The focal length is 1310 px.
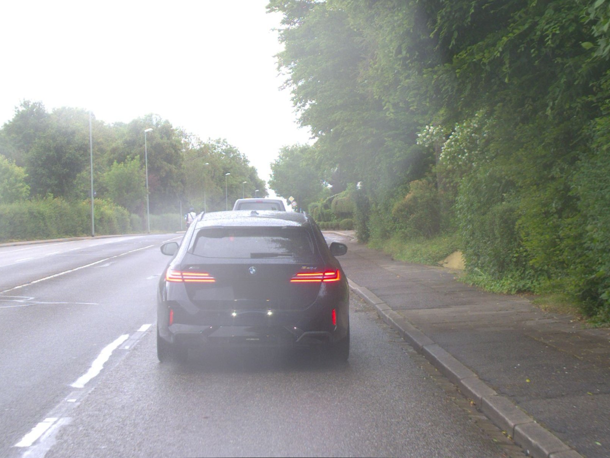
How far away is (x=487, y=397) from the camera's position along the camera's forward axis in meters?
10.3

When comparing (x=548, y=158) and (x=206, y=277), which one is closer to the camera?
(x=206, y=277)

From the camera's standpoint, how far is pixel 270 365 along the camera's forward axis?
459 inches

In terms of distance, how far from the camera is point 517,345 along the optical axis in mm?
13520

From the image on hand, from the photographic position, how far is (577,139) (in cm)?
1433

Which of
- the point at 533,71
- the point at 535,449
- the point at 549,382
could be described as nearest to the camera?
the point at 535,449

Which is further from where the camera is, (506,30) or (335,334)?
(506,30)

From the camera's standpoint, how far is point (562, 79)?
1359 centimetres

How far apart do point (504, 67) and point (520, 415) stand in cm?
611

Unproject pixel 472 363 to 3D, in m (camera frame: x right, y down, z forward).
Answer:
(1.53, 1.22, 12.00)

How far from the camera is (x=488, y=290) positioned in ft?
71.3

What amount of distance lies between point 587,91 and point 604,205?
1373 mm

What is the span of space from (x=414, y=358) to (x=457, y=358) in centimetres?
95

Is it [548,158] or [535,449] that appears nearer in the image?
[535,449]

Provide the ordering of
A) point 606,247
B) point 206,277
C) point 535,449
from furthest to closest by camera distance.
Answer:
1. point 606,247
2. point 206,277
3. point 535,449

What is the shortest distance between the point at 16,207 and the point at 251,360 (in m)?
69.2

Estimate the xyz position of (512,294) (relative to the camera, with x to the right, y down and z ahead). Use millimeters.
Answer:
(3292, 1031, 20767)

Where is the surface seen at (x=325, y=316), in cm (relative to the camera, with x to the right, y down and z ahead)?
(19, 77, 1171)

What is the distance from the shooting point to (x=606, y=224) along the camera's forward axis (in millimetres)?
13125

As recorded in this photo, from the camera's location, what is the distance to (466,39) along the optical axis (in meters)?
15.6

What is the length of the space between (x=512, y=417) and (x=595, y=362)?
2.82 m

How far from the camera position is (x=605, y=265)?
14.4 m

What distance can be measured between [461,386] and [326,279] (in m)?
1.51
